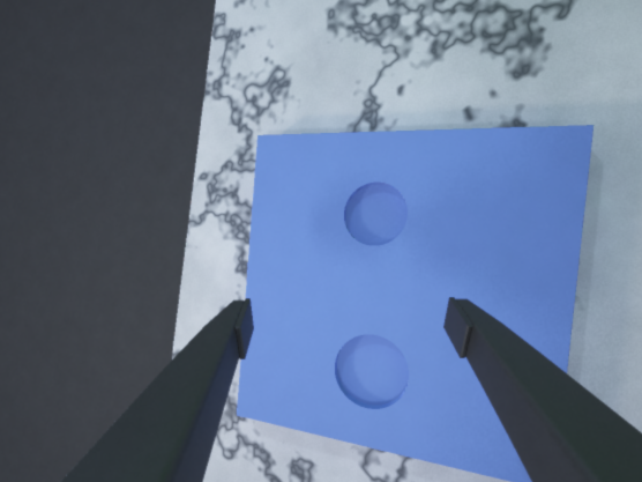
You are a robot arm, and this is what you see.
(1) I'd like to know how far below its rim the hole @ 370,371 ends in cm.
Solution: 0.6
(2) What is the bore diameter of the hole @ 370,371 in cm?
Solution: 4.3
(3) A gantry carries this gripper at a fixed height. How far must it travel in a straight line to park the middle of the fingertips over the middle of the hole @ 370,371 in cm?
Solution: 4.3
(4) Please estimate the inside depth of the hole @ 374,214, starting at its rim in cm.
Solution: 0.5
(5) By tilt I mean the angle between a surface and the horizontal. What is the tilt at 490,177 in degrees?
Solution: 0
